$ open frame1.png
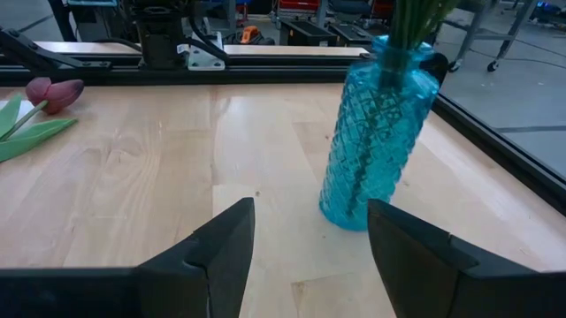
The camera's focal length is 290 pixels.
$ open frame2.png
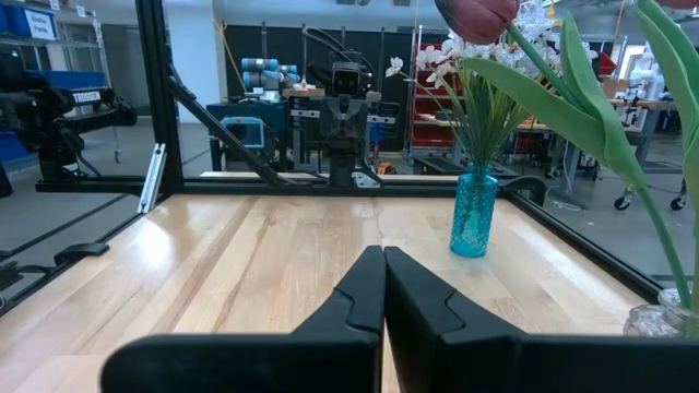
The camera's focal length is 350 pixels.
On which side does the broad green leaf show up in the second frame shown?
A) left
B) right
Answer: B
